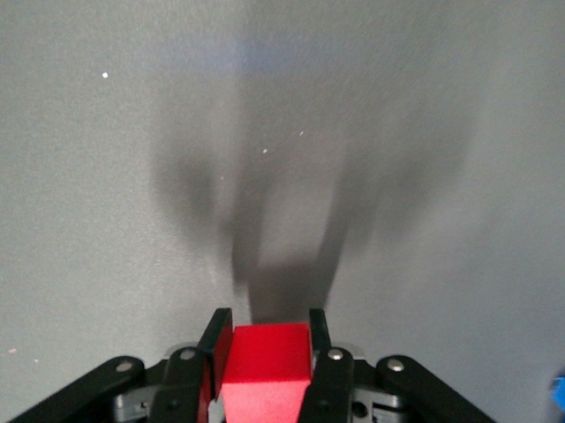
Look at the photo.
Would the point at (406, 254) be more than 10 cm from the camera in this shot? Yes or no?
Yes.

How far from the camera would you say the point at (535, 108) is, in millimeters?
About 155 mm.

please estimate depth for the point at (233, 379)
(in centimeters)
12.1 cm from the camera.

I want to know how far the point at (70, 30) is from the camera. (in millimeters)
I'd say 127 mm.

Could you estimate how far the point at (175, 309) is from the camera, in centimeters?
Somewhere near 17.4 cm.

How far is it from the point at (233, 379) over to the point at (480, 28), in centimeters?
17.1 cm or so.

